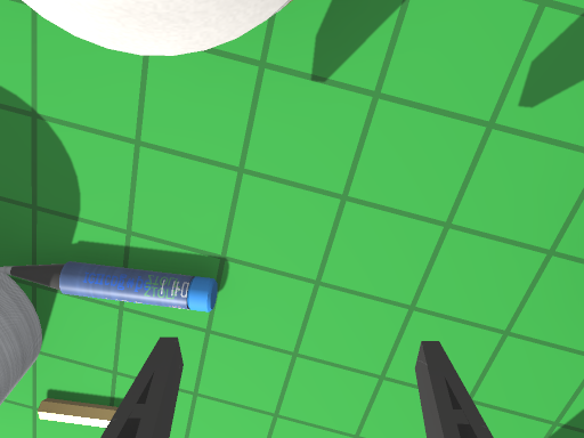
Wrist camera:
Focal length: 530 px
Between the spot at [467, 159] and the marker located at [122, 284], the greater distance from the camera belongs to the marker located at [122, 284].
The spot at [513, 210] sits 181 millimetres from the camera.
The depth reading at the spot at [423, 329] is 208 millimetres.
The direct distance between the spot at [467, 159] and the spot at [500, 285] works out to 52 millimetres.
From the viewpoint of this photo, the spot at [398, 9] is 157 millimetres away.
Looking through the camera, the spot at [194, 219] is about 198 millimetres away.
